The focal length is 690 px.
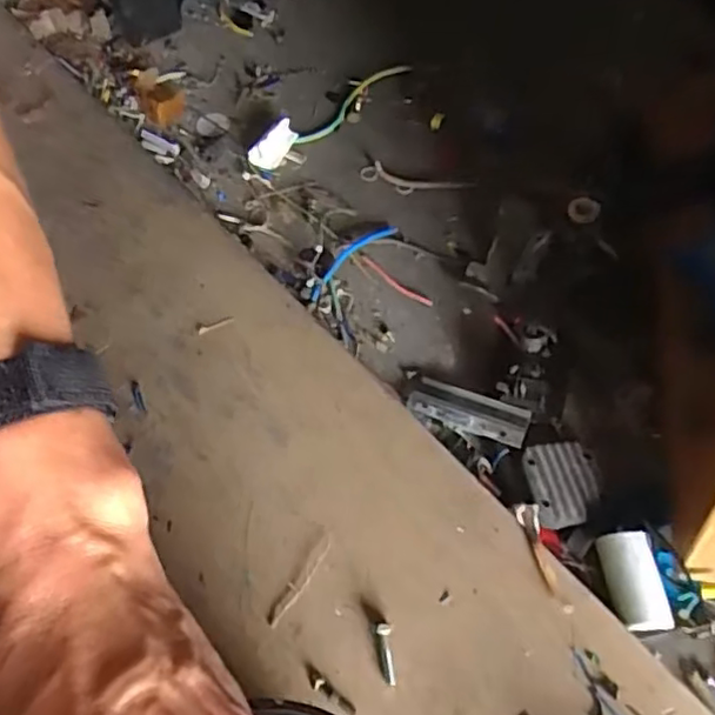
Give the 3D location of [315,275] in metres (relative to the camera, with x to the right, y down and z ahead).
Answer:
(-0.040, -0.074, 0.612)

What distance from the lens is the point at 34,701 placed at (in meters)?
0.176

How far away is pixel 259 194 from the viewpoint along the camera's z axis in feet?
2.194

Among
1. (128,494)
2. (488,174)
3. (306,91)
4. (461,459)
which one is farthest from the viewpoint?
(306,91)

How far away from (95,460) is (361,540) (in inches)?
11.74

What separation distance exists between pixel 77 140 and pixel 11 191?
1.595ft

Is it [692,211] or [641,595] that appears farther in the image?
[692,211]

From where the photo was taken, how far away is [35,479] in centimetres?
20.5

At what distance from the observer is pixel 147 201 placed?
2.072 ft

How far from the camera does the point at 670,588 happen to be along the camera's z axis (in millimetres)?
490

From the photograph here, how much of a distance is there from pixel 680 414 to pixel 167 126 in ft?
1.791

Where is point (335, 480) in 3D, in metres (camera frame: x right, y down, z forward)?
(-0.019, 0.088, 0.512)

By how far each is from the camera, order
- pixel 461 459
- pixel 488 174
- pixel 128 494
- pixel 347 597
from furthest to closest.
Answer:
pixel 488 174 > pixel 461 459 > pixel 347 597 > pixel 128 494

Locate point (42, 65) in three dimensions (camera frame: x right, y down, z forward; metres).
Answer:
(-0.366, -0.342, 0.743)

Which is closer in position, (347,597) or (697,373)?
(347,597)

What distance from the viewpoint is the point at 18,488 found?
0.663 ft

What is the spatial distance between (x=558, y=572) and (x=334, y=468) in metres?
0.160

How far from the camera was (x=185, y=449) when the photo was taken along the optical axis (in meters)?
0.526

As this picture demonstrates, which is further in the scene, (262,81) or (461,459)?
(262,81)

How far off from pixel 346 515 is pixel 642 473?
0.702ft

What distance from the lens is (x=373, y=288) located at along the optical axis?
61.8cm

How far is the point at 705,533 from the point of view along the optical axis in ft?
1.490

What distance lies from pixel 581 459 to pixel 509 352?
97 millimetres
